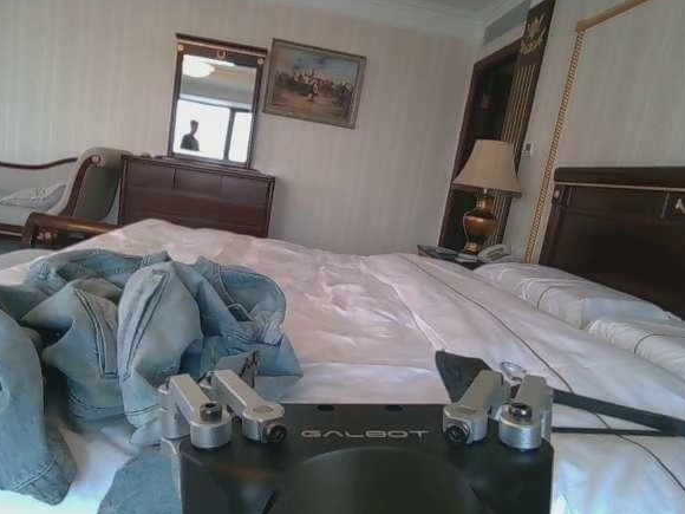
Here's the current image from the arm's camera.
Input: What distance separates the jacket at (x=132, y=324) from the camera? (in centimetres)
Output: 60
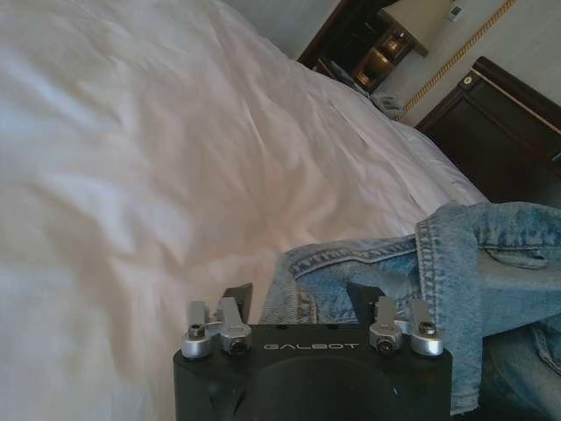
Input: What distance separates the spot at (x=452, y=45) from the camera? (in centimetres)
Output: 227
